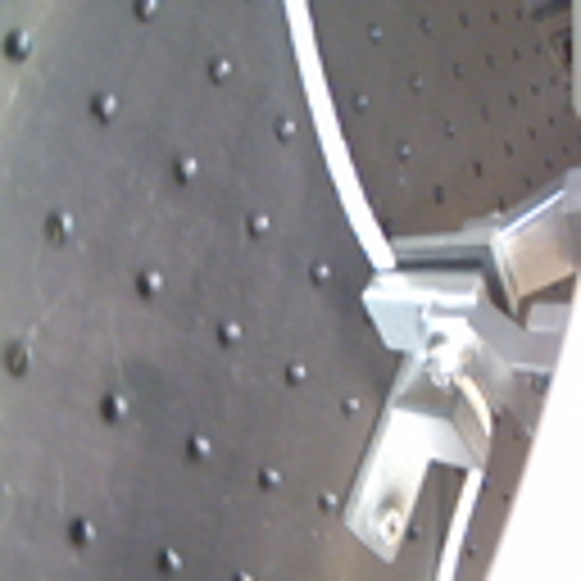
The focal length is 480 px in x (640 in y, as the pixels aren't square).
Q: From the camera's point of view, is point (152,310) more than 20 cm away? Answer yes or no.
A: no
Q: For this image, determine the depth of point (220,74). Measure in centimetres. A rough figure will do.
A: Close to 13 cm.
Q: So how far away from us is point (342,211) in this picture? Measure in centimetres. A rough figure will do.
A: Somewhere near 15 cm.
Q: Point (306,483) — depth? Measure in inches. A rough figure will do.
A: It's roughly 6 in from the lens.
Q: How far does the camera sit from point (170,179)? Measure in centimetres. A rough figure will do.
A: 12 cm from the camera.
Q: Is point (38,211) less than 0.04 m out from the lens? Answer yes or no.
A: no
